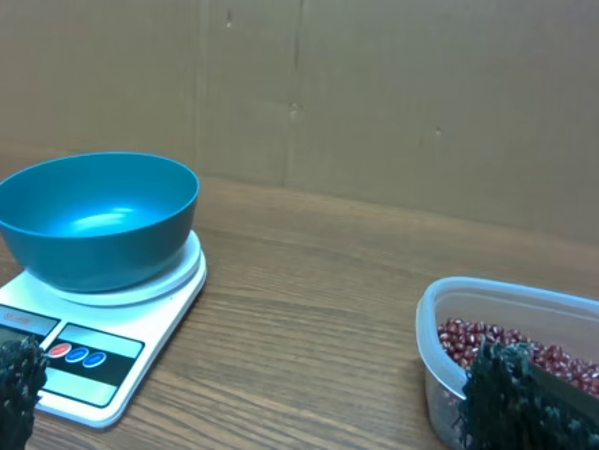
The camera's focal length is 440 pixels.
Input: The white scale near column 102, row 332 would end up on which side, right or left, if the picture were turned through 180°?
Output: Right.
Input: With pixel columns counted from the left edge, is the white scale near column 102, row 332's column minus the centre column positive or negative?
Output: Negative.
